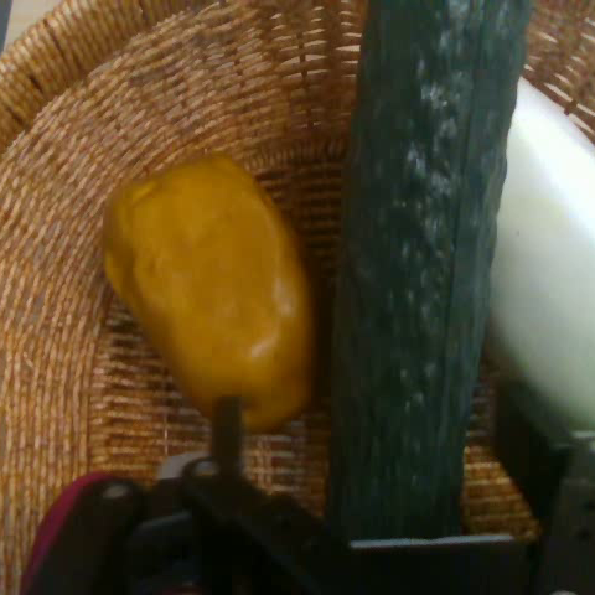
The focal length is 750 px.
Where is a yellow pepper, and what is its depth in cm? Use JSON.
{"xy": [213, 285], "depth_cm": 21.4}
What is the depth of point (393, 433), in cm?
18.6
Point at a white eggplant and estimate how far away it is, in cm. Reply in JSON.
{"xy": [567, 285], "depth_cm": 19.0}
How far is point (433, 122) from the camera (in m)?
0.18
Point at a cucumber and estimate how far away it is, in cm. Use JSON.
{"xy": [418, 248], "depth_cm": 18.2}
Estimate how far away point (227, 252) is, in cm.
21.6
